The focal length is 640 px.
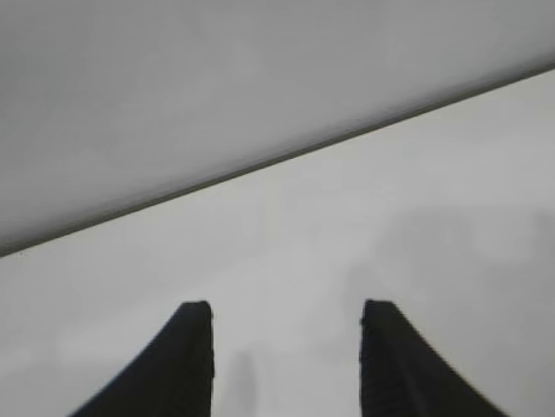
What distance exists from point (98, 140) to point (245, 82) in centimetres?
6.6

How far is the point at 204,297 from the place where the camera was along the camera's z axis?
29.3cm

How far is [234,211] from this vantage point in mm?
311

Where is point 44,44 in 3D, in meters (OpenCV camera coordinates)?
(-0.076, -0.054, 0.212)

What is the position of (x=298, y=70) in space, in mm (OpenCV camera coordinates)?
(9, -62, 285)

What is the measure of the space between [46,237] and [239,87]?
12.2 centimetres

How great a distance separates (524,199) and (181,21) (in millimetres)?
202

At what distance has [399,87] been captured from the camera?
1.114ft

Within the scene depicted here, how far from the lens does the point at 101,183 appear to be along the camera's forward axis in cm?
29.8

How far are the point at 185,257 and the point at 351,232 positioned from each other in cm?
8.1

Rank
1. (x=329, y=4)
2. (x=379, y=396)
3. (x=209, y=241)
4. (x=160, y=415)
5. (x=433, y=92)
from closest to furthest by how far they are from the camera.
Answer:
1. (x=160, y=415)
2. (x=379, y=396)
3. (x=329, y=4)
4. (x=209, y=241)
5. (x=433, y=92)

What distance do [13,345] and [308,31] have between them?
18.1 centimetres

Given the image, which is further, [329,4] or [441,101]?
[441,101]

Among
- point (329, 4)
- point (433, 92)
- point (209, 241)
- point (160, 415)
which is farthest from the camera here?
point (433, 92)

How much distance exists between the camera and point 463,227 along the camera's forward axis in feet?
1.055

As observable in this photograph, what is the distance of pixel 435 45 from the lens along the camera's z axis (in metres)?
0.317

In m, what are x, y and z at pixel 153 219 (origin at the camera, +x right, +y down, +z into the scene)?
(-0.059, 0.005, 0.305)

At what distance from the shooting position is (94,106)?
250 millimetres

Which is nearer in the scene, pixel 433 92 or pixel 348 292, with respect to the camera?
pixel 348 292

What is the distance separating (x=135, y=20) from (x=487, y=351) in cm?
21.0

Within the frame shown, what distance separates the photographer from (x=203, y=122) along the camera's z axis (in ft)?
0.952

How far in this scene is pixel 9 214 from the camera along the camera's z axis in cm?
28.9
